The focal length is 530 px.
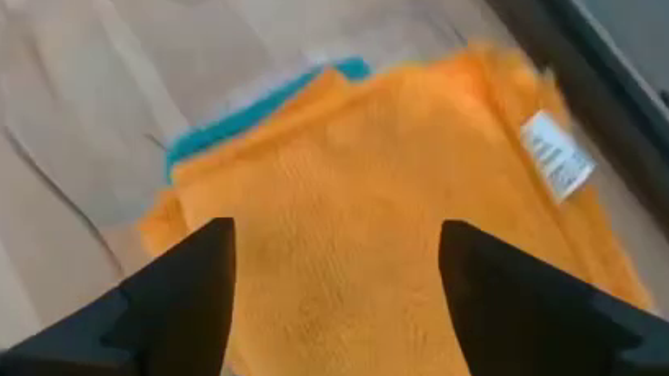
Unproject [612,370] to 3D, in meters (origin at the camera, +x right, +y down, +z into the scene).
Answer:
(0.031, 0.021, 0.063)

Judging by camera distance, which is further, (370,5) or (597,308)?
(370,5)

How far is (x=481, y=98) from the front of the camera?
13.7 cm

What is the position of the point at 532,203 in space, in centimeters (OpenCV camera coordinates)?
(4.9, 0.4, 13.6)

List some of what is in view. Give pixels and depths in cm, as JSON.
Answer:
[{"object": "top orange towel", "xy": [396, 206], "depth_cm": 13.6}]

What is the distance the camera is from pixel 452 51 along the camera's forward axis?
0.787ft

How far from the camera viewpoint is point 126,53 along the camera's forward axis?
9.24 inches

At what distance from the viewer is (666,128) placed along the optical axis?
22.6 cm

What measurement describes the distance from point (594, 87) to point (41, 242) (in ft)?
0.81

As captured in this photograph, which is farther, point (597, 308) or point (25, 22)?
point (25, 22)

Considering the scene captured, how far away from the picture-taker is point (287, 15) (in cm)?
24.0

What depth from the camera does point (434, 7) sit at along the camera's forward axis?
9.53 inches

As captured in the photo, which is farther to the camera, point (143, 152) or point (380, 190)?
point (143, 152)

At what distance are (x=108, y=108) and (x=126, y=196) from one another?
4.1 cm

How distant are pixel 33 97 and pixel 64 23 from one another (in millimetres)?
38

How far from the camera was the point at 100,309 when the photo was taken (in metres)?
0.07

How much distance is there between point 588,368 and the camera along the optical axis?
0.07 meters

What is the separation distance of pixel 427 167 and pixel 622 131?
0.451 ft
